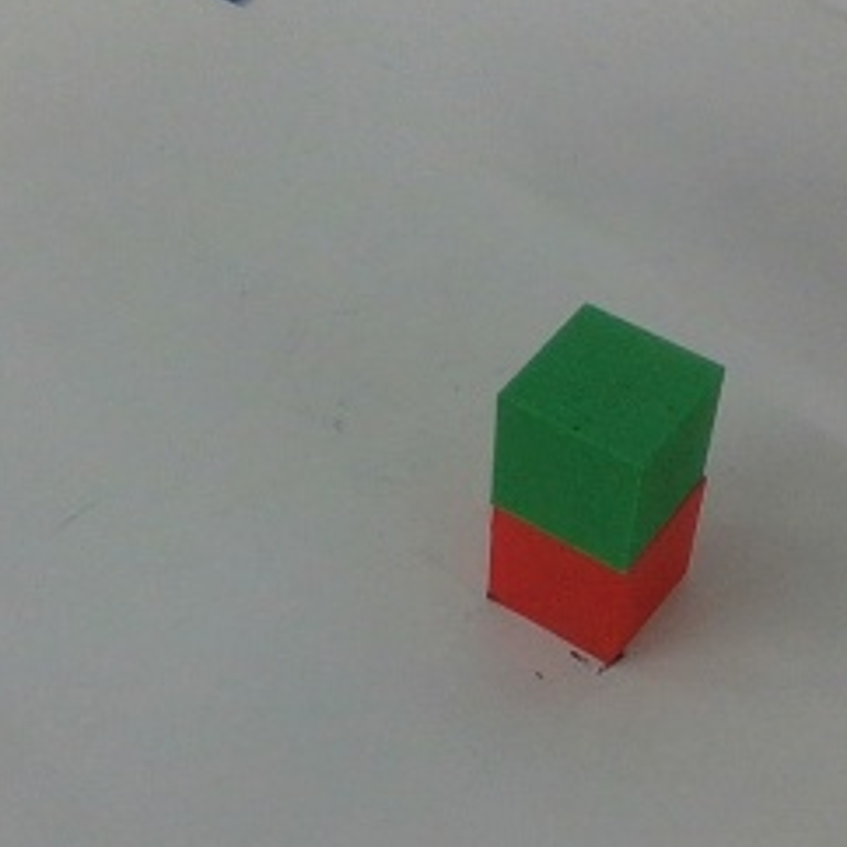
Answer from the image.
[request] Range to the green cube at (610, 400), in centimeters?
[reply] 46.1 centimeters from the camera.
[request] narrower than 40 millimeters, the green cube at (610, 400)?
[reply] nope
